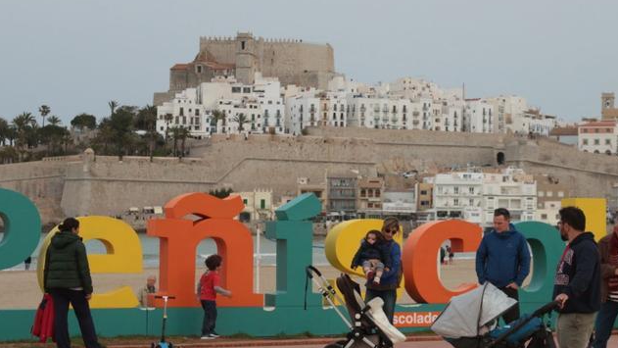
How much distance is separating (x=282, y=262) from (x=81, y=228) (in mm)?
2238

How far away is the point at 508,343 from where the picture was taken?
781 cm

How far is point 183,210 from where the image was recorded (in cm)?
1301

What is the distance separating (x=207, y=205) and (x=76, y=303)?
217 centimetres

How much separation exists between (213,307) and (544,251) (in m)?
4.13

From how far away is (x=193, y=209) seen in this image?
13.0m

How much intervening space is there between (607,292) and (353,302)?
2177 mm

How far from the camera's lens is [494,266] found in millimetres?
10810

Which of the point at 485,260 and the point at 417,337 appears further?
the point at 417,337

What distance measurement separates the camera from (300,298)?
13.5 meters

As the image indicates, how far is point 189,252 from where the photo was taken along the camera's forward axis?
1300cm

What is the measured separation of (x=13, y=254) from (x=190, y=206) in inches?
76.4

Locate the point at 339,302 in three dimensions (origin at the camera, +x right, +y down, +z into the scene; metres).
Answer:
(0.32, 1.37, 13.23)

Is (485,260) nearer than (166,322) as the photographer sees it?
Yes

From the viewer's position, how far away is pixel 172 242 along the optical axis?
13.0 meters

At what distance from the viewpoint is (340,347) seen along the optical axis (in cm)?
1050

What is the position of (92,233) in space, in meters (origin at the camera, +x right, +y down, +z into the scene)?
(-2.21, 0.61, 12.70)

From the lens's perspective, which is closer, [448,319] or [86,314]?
[448,319]

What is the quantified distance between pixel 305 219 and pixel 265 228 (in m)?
0.47

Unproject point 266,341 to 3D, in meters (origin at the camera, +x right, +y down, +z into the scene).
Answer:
(-0.43, 1.70, 12.56)

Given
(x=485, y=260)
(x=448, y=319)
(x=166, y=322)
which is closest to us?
(x=448, y=319)

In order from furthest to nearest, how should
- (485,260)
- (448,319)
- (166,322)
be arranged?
(166,322) > (485,260) > (448,319)

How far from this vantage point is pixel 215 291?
42.0 ft
